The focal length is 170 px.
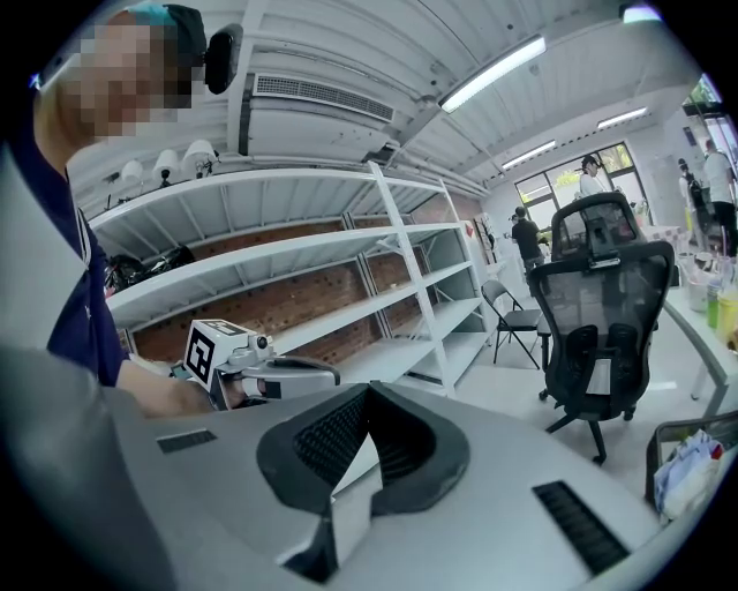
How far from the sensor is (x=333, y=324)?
799 mm

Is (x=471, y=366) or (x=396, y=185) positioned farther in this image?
(x=471, y=366)

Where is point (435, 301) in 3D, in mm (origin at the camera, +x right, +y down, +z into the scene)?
(841, 80, 2184)

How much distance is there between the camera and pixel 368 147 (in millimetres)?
1518

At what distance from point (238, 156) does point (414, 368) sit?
99.22 inches

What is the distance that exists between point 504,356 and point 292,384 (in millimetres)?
1998

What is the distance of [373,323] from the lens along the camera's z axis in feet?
5.499

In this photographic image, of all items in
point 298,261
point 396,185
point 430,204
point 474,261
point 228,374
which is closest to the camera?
point 228,374

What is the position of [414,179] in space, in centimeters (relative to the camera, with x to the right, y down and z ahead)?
(66.9, -177.1, 232.7)

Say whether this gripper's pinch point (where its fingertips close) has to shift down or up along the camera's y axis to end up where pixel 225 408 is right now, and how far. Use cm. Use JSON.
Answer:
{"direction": "down", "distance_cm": 7.3}

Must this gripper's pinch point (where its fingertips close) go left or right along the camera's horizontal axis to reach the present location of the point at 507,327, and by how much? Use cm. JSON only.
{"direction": "right", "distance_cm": 117.3}

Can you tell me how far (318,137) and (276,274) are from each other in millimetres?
1275

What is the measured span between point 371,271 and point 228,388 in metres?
1.634

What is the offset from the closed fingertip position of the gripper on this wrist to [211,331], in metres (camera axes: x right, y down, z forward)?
(-0.172, -0.012, 0.048)

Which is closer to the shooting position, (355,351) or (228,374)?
(228,374)

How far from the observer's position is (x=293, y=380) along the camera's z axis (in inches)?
6.20

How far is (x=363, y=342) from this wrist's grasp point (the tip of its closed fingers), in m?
1.532

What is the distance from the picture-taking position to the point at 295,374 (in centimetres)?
16.2

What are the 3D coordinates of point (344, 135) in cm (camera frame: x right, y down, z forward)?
(-24.5, -148.8, 127.4)

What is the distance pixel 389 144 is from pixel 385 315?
189.9cm

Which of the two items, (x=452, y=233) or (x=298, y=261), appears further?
(x=452, y=233)

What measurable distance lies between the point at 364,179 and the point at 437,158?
247.9 cm

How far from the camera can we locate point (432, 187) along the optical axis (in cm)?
151.4

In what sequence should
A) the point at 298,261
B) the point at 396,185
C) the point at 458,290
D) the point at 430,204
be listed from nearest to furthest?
the point at 298,261 → the point at 396,185 → the point at 458,290 → the point at 430,204

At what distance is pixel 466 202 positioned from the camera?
361.2cm

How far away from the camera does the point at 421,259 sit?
6.968 feet

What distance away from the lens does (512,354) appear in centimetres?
140.8
